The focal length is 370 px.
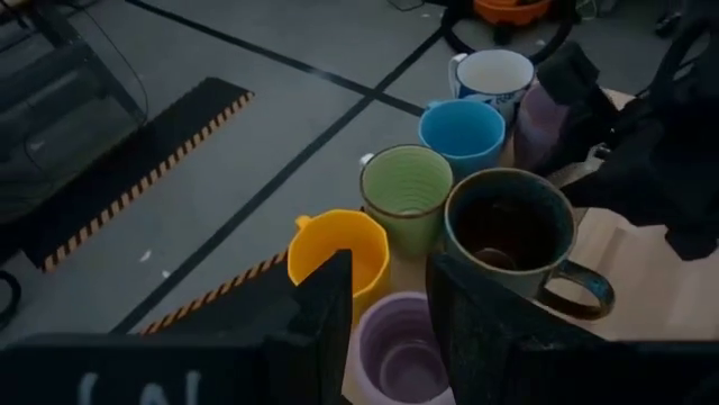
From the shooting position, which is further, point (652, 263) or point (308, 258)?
point (652, 263)

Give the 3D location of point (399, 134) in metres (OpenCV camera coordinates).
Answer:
(0.198, -0.378, 1.922)

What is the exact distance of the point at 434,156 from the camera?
1.146 feet

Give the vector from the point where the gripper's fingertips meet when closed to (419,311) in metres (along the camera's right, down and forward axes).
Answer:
(0.033, 0.058, 0.159)

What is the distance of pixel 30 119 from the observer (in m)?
2.073

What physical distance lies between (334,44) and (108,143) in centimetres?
160.7

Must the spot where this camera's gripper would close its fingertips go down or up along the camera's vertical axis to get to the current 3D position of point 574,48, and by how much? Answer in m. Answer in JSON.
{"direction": "up", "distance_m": 0.126}

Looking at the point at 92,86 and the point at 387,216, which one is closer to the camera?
the point at 387,216

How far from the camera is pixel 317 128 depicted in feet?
6.733

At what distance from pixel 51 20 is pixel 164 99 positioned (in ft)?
2.307

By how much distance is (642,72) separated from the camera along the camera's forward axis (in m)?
1.896

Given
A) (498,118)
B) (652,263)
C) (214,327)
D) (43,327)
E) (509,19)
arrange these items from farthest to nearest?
(509,19) > (43,327) > (214,327) > (652,263) > (498,118)

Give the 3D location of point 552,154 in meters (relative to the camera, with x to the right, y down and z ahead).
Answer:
(0.159, -0.043, 0.303)

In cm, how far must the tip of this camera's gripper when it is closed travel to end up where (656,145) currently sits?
21.3

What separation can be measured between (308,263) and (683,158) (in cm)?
27.7

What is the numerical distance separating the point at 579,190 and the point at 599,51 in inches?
89.37

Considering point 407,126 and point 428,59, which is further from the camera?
point 428,59

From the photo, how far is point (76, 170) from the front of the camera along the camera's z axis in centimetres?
214.9

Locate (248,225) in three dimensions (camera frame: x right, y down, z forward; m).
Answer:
(-0.534, 0.091, 1.719)

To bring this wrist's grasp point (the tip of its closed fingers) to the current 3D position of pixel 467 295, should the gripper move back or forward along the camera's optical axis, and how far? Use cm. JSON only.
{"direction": "back", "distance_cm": 3.5}

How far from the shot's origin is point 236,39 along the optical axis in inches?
110.40

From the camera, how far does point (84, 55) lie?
2012 millimetres

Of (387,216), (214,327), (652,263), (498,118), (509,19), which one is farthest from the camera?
(509,19)

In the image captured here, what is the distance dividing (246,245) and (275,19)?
2084 millimetres

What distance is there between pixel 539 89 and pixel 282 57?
2463 mm

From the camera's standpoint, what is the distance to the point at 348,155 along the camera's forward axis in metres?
1.884

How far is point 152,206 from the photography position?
1893 millimetres
